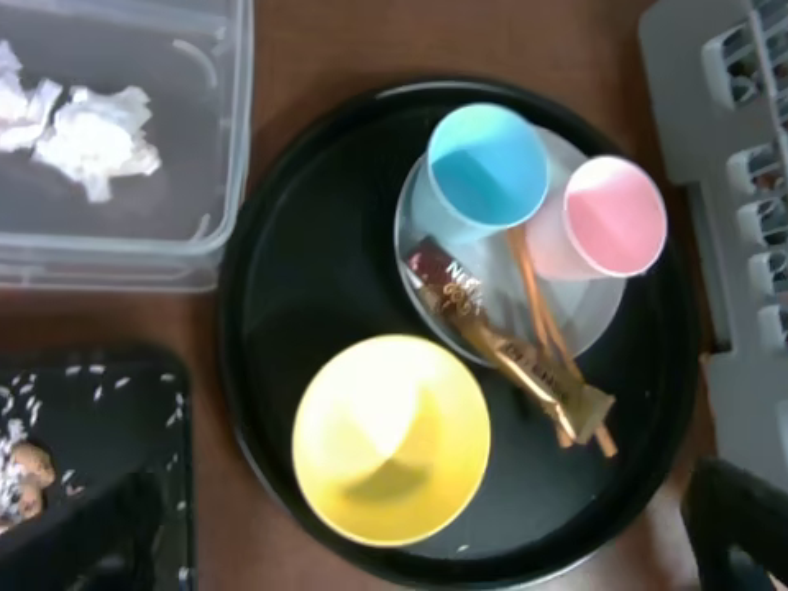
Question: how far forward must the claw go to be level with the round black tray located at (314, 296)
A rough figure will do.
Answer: Approx. 10 inches

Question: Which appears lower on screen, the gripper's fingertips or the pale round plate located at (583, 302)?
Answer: The gripper's fingertips

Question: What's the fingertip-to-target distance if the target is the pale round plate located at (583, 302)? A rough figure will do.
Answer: Approx. 14 inches

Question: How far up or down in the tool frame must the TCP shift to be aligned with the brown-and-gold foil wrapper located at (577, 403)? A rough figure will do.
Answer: Down by 6 inches

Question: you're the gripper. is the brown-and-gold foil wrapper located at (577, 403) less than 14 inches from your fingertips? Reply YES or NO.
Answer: YES

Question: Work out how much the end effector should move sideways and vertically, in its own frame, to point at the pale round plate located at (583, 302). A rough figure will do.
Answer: Right by 5 inches, then down by 5 inches

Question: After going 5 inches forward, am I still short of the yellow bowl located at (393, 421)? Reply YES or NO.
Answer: YES

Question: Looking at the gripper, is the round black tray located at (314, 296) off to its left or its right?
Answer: Left

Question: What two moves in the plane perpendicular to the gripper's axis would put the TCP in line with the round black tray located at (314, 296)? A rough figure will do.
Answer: Left by 3 inches, then down by 3 inches

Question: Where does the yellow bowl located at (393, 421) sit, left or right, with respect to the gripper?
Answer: Left

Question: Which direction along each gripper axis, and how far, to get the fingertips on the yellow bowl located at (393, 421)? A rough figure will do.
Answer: Left by 1 inch, then down by 6 inches, then forward by 8 inches

